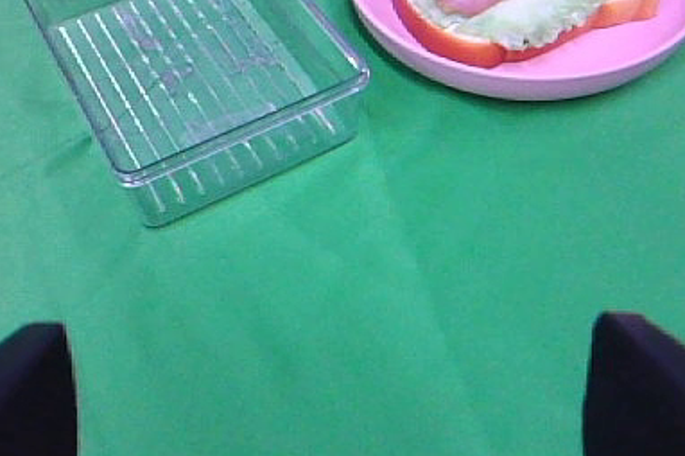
- Along the line the hand is pointing, how far ahead of the fingertips does the plate at pixel (603, 60) lie? Measure in millimeters.
- The plate at pixel (603, 60) is 376 millimeters ahead.
- Does the plate at pixel (603, 60) appear on the right-hand side relative to the gripper? Return a boolean.
- true
